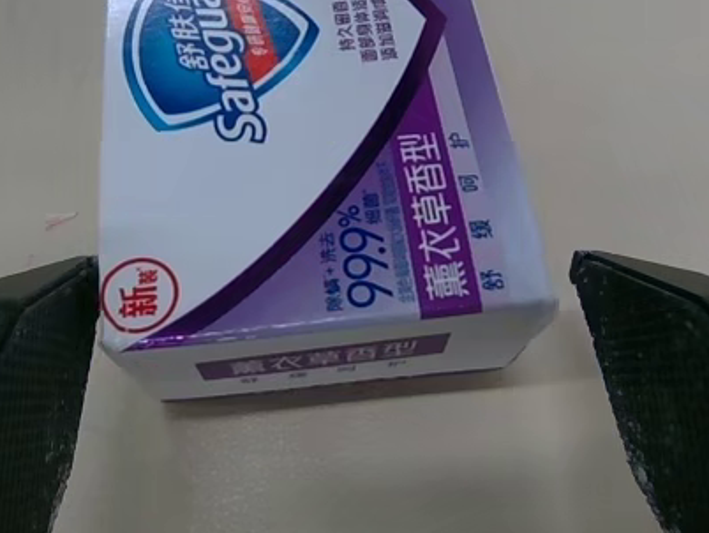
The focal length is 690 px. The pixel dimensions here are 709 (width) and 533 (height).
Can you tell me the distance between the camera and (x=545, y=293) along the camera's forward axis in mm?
90

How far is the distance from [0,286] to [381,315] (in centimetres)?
4.7

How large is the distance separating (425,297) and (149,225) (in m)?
0.038

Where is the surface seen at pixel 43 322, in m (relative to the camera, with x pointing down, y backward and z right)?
(0.007, -0.078, -0.036)

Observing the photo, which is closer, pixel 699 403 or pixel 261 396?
pixel 699 403

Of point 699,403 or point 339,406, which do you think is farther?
point 339,406

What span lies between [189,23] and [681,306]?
0.260 feet

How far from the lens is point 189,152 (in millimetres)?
96

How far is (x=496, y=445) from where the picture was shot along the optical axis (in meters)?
0.112

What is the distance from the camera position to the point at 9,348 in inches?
2.68

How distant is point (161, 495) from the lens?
0.346 ft

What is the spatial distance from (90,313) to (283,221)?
0.099ft

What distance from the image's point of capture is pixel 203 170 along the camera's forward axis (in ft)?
0.311

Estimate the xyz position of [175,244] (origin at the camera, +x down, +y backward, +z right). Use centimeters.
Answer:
(-0.3, -9.0, -2.4)

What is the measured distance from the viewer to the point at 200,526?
10.4 centimetres

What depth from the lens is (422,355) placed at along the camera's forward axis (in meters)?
0.101

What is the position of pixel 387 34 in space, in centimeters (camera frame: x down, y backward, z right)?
(-3.6, -10.6, 0.5)

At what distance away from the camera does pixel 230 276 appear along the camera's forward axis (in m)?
0.089
